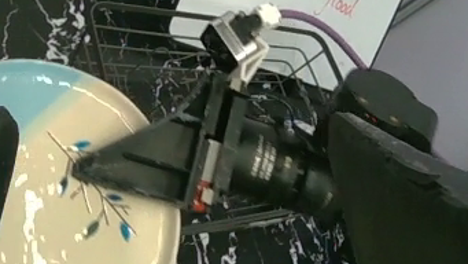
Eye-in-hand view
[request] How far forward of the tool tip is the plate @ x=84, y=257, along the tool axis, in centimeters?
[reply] 4.7 centimeters
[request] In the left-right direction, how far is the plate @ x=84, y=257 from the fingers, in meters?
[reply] left 0.065 meters
